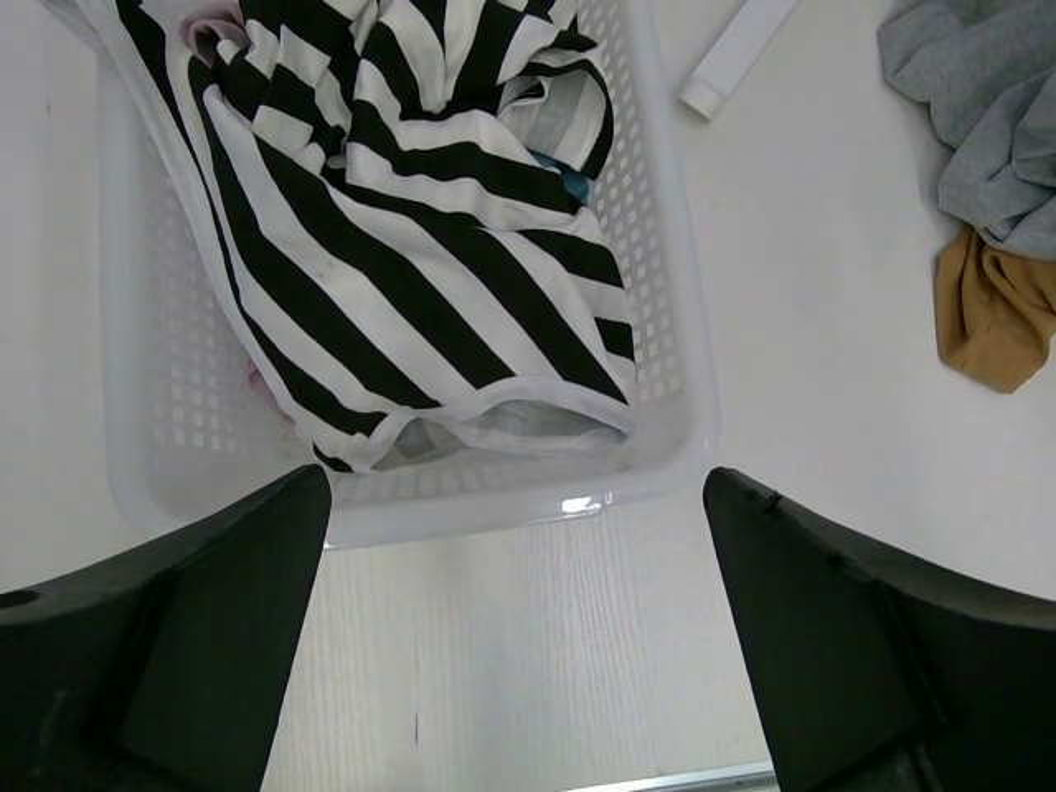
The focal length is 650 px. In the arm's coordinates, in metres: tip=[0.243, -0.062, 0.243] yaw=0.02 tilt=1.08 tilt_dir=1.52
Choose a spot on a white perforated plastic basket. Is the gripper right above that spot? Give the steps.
White perforated plastic basket: pixel (192, 438)
Going straight down, the gripper lands at: (482, 510)
Offset right in the image: about -0.139 m
Offset up in the image: about 0.034 m
Image right, in the arm's axes = (cos(yaw), sin(yaw)) = (cos(0.02), sin(0.02)) = (1.000, 0.020)
Image up, in the arm's axes = (-sin(yaw), cos(yaw)) = (-0.020, 1.000)
Move = offset right * image right + offset up * image up = -0.139 * (1.000, 0.020) + 0.034 * (-0.020, 1.000) = (-0.140, 0.031) m
Goal = tip + move = (0.243, -0.062) + (-0.140, 0.031) = (0.103, -0.031) m
Length of the move = sqrt((-0.140)^2 + 0.031^2) = 0.143 m
Lined up (within 0.02 m)? 0.143 >= 0.02, so no
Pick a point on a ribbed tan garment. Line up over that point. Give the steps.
Ribbed tan garment: pixel (995, 296)
Going straight down, the gripper lands at: (482, 510)
Offset right in the image: about 0.353 m
Offset up in the image: about 0.153 m
Image right, in the arm's axes = (cos(yaw), sin(yaw)) = (cos(0.02), sin(0.02)) = (1.000, 0.020)
Image up, in the arm's axes = (-sin(yaw), cos(yaw)) = (-0.020, 1.000)
Move = offset right * image right + offset up * image up = 0.353 * (1.000, 0.020) + 0.153 * (-0.020, 1.000) = (0.350, 0.160) m
Goal = tip + move = (0.243, -0.062) + (0.350, 0.160) = (0.593, 0.098) m
Length of the move = sqrt(0.350^2 + 0.160^2) = 0.385 m
Lined up to begin with (within 0.02 m)? 0.385 >= 0.02, so no
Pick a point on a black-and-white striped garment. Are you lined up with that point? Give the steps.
Black-and-white striped garment: pixel (408, 273)
Going straight down, the gripper lands at: (482, 510)
Offset right in the image: about -0.037 m
Offset up in the image: about 0.104 m
Image right, in the arm's axes = (cos(yaw), sin(yaw)) = (cos(0.02), sin(0.02)) = (1.000, 0.020)
Image up, in the arm's axes = (-sin(yaw), cos(yaw)) = (-0.020, 1.000)
Move = offset right * image right + offset up * image up = -0.037 * (1.000, 0.020) + 0.104 * (-0.020, 1.000) = (-0.039, 0.103) m
Goal = tip + move = (0.243, -0.062) + (-0.039, 0.103) = (0.204, 0.041) m
Length of the move = sqrt((-0.039)^2 + 0.103^2) = 0.110 m
Lined up (within 0.02 m)? 0.110 >= 0.02, so no
